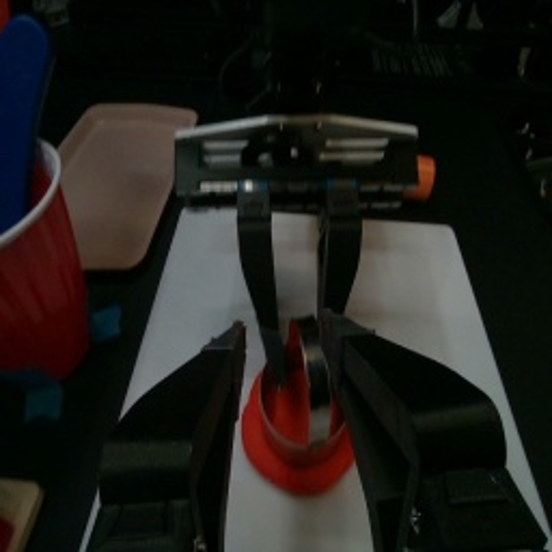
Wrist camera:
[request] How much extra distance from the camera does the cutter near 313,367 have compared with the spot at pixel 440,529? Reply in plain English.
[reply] 9.7 cm more distance.
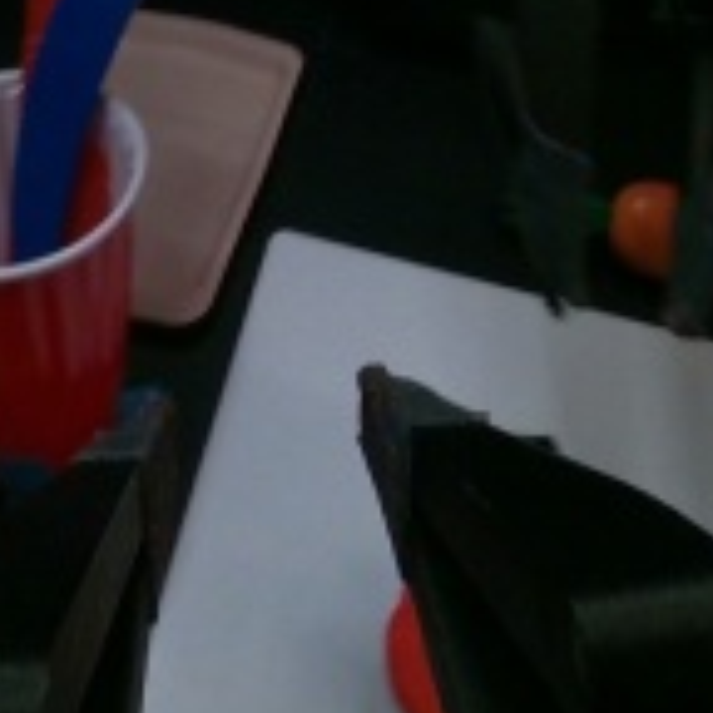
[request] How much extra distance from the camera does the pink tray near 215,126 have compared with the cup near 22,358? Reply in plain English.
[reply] 20.7 cm more distance.
